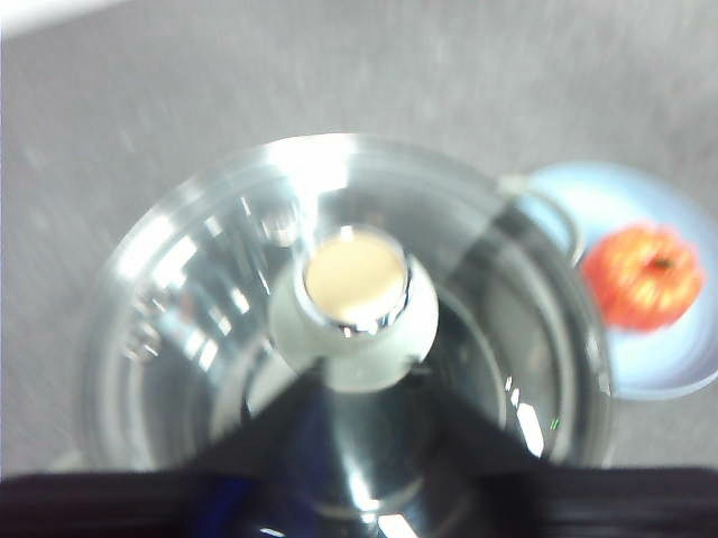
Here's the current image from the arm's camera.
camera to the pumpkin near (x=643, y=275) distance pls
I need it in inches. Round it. roughly 14 in
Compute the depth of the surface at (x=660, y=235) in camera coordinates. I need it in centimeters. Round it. roughly 37 cm
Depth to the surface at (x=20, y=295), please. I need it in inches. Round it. roughly 16 in
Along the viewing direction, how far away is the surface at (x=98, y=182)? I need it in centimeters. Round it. roughly 45 cm
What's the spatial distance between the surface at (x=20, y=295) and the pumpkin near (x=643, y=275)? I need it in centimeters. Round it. roughly 46 cm
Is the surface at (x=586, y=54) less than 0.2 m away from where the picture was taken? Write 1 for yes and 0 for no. 0
